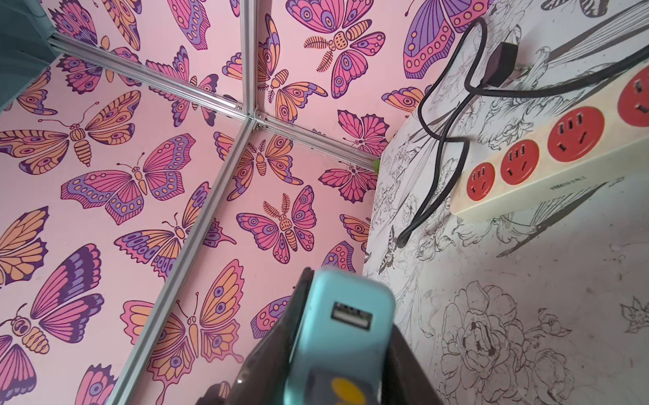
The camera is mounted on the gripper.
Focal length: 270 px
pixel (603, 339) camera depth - 0.162 metres.
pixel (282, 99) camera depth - 0.742 metres.
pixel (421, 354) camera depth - 0.332 metres.
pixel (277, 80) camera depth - 0.692 metres.
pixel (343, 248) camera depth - 0.740 metres.
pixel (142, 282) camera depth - 0.612 metres.
